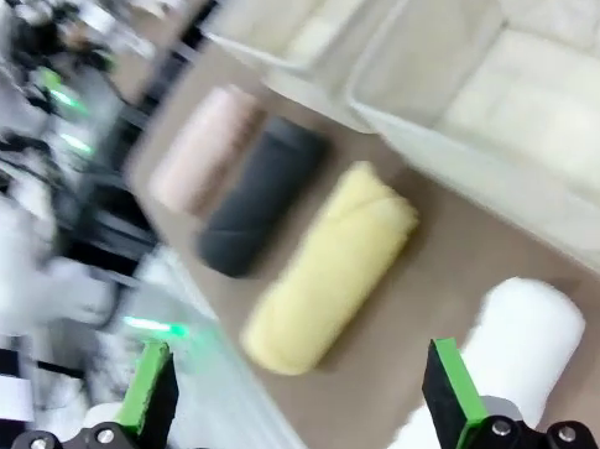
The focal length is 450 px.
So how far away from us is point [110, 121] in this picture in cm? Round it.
It's 181 cm away.
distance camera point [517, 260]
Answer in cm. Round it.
It's roughly 36 cm from the lens.
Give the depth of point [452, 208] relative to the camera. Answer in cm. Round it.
43 cm.
